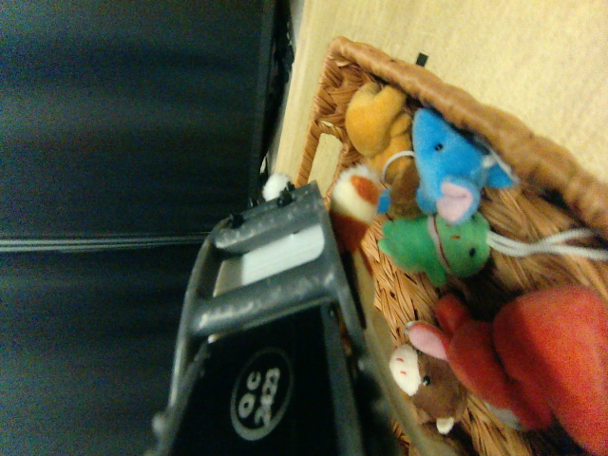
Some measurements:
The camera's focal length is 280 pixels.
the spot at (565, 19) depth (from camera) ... 5 in
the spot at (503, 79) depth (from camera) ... 6 in
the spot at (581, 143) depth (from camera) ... 5 in
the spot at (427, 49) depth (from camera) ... 8 in
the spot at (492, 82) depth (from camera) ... 6 in
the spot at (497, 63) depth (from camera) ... 6 in
